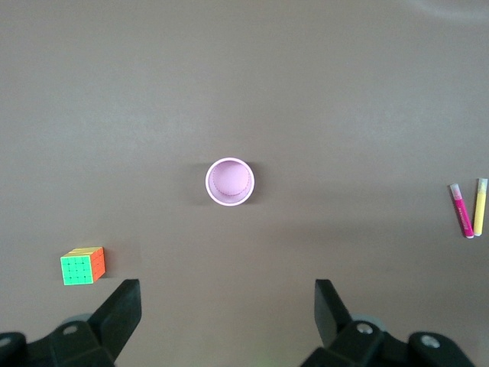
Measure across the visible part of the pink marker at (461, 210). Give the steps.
Actual size ≈ 12.9 cm
Endpoints: (453, 184), (470, 238)
Size in pixels = √((470 − 453)² + (238 − 184)²) = 57 px
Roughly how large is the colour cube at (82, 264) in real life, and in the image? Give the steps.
Actual size ≈ 7.9 cm
Endpoints: (81, 247), (84, 284)
Size in pixels = √((84 − 81)² + (284 − 247)²) = 37 px
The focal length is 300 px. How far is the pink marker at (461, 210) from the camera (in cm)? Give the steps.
Depth = focal length × actual size / size in pixels = 300 × 12.9 / 57 = 67.9 cm
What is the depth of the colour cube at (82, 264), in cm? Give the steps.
Depth = focal length × actual size / size in pixels = 300 × 7.9 / 37 = 64.1 cm
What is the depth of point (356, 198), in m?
0.659
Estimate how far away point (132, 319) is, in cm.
14.2
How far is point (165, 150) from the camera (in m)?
0.631
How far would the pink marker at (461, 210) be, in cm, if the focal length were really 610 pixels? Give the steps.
Depth = focal length × actual size / size in pixels = 610 × 12.9 / 57 = 138.1 cm
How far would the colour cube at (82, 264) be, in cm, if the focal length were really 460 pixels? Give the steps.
Depth = focal length × actual size / size in pixels = 460 × 7.9 / 37 = 98.2 cm
